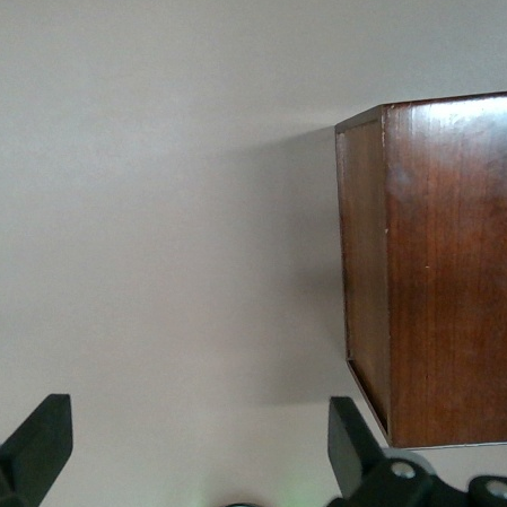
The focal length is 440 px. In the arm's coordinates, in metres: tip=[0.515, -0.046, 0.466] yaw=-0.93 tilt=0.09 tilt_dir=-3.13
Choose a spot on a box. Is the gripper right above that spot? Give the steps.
Box: pixel (478, 272)
Where the gripper would land: (236, 246)
Error right in the picture ≈ 0.233 m
Error up in the picture ≈ 0.002 m
Picture right, in the arm's axes = (cos(yaw), sin(yaw)) = (cos(-0.93), sin(-0.93)) = (0.598, -0.802)
Picture up, in the arm's axes = (-sin(yaw), cos(yaw)) = (0.802, 0.598)
Move = error right · picture right + error up · picture up = 0.233 · (0.598, -0.802) + 0.002 · (0.802, 0.598) = (0.141, -0.186) m
Target = tip + move = (0.515, -0.046) + (0.141, -0.186) = (0.656, -0.232) m
Distance to move = √(0.141² + (-0.186)²) = 0.233 m
Lined up (within 0.02 m)? 0.233 ≥ 0.02, so no
